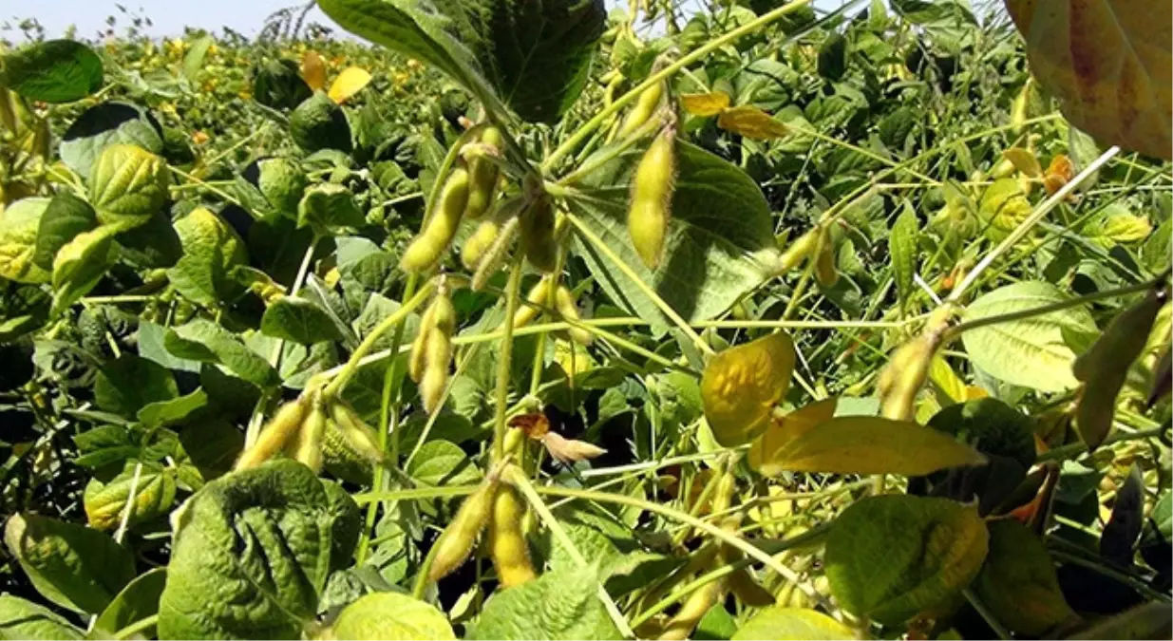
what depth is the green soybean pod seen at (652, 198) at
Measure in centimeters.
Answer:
I'd say 56.6 cm.
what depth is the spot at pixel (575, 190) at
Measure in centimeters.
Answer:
I'd say 61.1 cm.
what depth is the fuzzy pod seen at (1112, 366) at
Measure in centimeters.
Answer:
I'd say 51.3 cm.
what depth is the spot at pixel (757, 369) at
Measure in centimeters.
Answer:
I'd say 56.6 cm.
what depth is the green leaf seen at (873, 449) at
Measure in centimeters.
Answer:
I'd say 52.7 cm.
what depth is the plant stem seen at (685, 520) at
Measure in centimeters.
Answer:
I'd say 54.4 cm.
